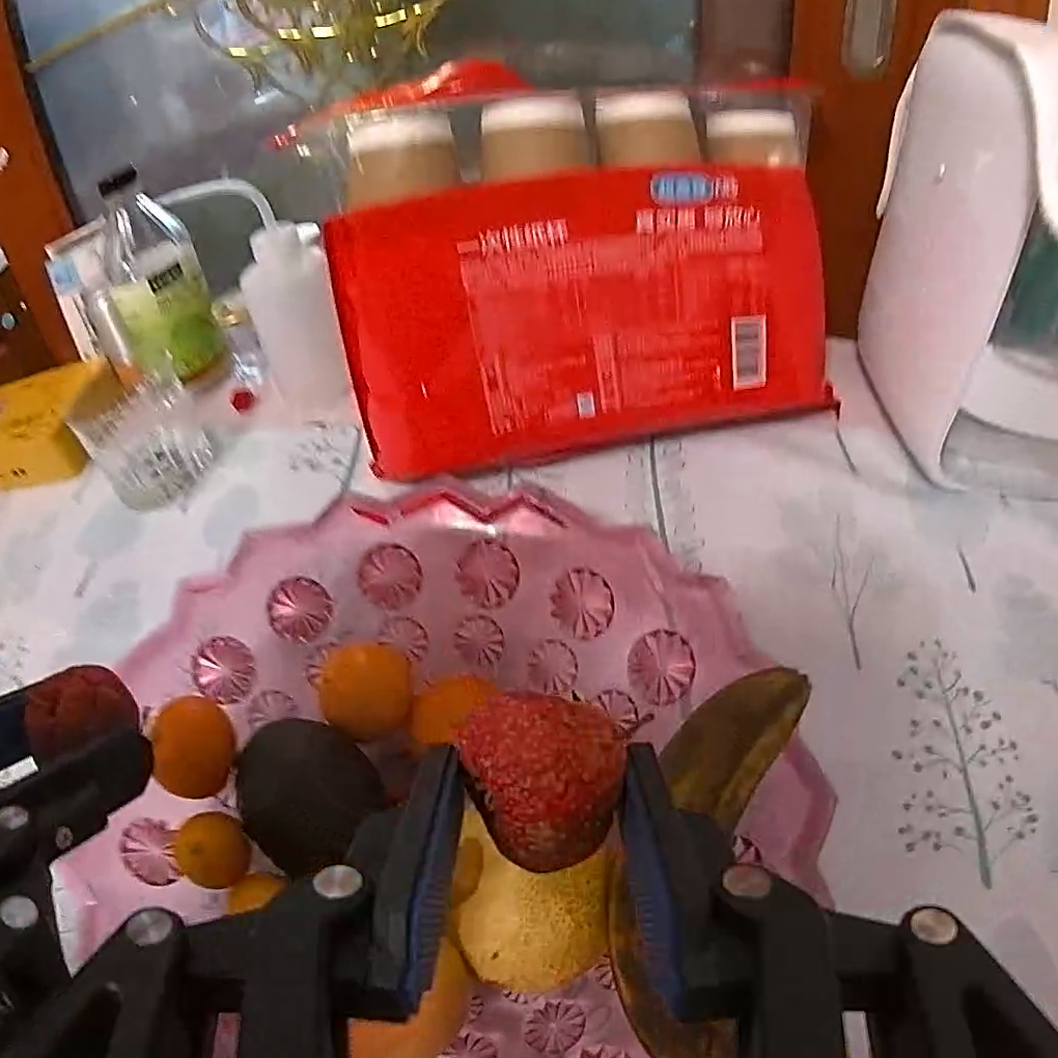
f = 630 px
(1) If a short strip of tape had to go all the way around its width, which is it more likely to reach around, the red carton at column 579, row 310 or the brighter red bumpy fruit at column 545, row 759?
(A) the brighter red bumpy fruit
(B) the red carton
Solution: (A) the brighter red bumpy fruit
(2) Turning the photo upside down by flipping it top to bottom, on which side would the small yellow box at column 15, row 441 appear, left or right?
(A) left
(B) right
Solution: (A) left
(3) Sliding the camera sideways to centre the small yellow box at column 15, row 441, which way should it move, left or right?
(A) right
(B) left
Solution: (B) left
